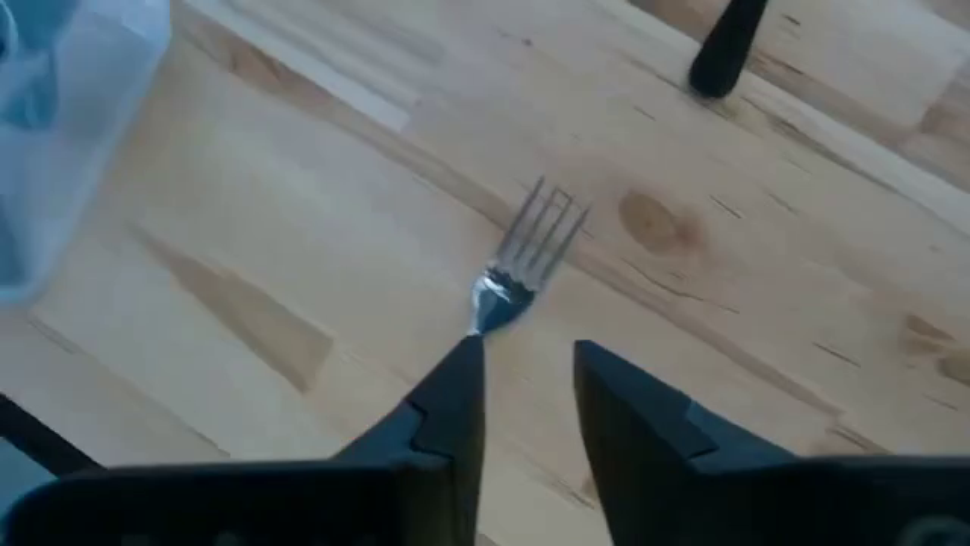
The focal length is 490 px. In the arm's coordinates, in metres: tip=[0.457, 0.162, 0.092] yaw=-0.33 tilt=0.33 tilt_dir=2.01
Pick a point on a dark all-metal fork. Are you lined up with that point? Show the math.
Dark all-metal fork: at (513, 279)
Spot straight below the gripper: (575, 291)
Error right in the picture ≈ -0.026 m
Error up in the picture ≈ 0.004 m
Picture right, in the arm's axes = (cos(yaw), sin(yaw)) = (cos(-0.33), sin(-0.33)) = (0.946, -0.324)
Picture up, in the arm's axes = (-sin(yaw), cos(yaw)) = (0.324, 0.946)
Move = error right · picture right + error up · picture up = -0.026 · (0.946, -0.324) + 0.004 · (0.324, 0.946) = (-0.023, 0.012) m
Target = tip + move = (0.457, 0.162) + (-0.023, 0.012) = (0.434, 0.174) m
Distance to move = √((-0.023)² + 0.012²) = 0.026 m
Lined up (within 0.02 m)? 0.026 ≥ 0.02, so no
